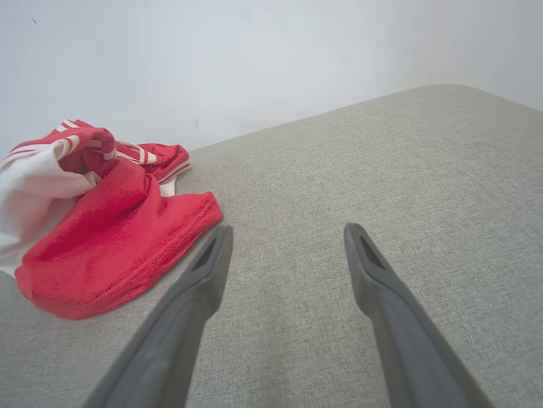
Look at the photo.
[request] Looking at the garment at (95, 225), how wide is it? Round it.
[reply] 20 centimetres
